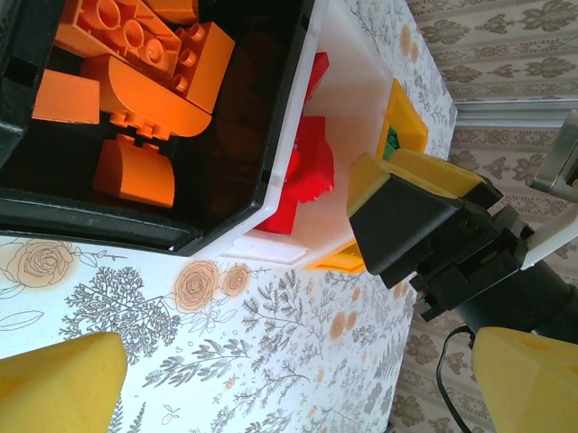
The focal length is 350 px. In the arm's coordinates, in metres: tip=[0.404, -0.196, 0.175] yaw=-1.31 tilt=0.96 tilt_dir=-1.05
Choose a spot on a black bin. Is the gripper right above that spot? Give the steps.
Black bin: pixel (108, 221)
Going straight down, the gripper lands at: (58, 244)
Gap right in the picture ≈ 0.009 m
Gap up in the picture ≈ 0.016 m
Picture right, in the arm's axes = (cos(yaw), sin(yaw)) = (cos(-1.31), sin(-1.31)) = (0.258, -0.966)
Picture up, in the arm's axes = (-sin(yaw), cos(yaw)) = (0.966, 0.258)
Move = gap right × picture right + gap up × picture up = 0.009 × (0.258, -0.966) + 0.016 × (0.966, 0.258) = (0.018, -0.005) m
New position = tip + move = (0.404, -0.196) + (0.018, -0.005) = (0.422, -0.201) m
Length of the move = √(0.018² + (-0.005)²) = 0.019 m
Lined up (within 0.02 m)? 0.019 < 0.02, so yes
